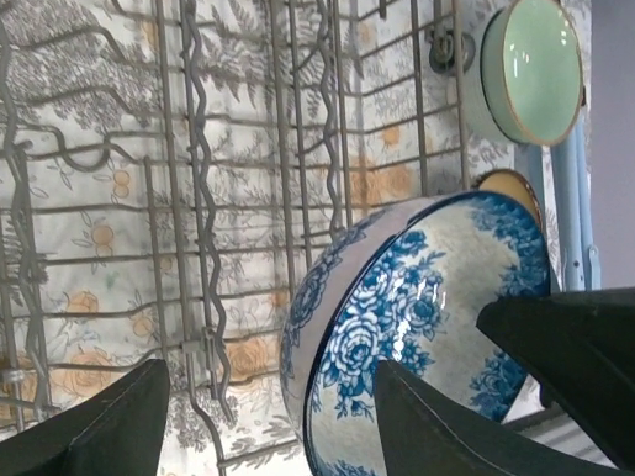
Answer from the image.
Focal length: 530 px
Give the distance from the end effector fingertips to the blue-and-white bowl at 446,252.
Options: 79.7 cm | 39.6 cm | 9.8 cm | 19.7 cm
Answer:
9.8 cm
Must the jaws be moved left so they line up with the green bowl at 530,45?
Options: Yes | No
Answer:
No
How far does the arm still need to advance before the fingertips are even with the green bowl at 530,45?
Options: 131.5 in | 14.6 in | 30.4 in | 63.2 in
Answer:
14.6 in
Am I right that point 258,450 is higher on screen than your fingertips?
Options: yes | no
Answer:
no
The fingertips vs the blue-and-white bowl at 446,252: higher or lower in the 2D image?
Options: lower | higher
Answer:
lower
